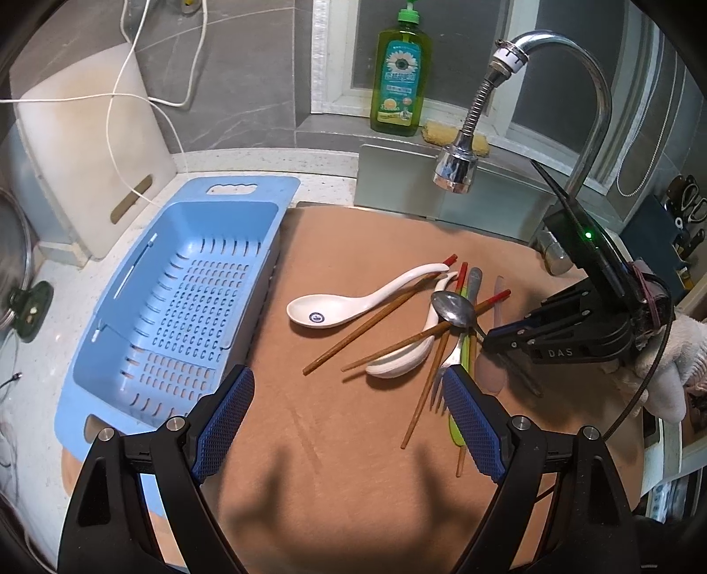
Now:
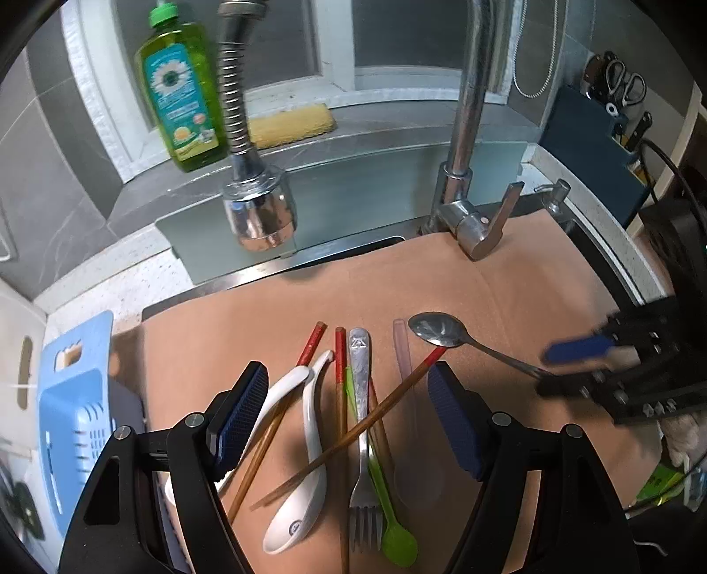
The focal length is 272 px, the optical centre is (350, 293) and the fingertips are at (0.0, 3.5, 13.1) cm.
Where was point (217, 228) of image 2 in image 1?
[400, 174]
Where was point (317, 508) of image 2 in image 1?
[415, 363]
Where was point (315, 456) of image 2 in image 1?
[430, 325]
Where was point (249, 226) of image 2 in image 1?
[452, 175]
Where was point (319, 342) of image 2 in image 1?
[452, 264]
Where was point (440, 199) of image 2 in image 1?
[542, 228]
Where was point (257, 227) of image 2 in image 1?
[453, 176]
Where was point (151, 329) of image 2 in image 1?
[312, 212]
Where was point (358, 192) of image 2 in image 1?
[494, 201]
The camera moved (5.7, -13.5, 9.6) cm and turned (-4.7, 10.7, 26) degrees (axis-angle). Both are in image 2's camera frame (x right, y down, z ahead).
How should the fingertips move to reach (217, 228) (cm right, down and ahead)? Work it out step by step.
Same point in image 1: (400, 174)
Lens distortion: too large to triangulate
Estimated depth ~ 25.8 cm
Right of the camera ~ -14.0 cm
Down from the camera ~ -6.9 cm
Offset = (right, down, depth) - fingertips = (-14.0, -6.9, 25.8) - (0.0, 3.5, 13.1) = (-14.0, -10.4, 12.7) cm
Would the fingertips close on that exact spot? no
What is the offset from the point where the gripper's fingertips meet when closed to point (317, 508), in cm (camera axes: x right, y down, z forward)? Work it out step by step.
Same point in image 1: (415, 363)
Lens distortion: too large to triangulate
Estimated depth ~ 14.3 cm
Right of the camera ~ -2.2 cm
Down from the camera ~ 14.9 cm
Offset = (right, down, depth) - fingertips = (-2.2, 14.9, 14.3) - (0.0, 3.5, 13.1) = (-2.2, 11.4, 1.2) cm
Would the fingertips close on that exact spot? no
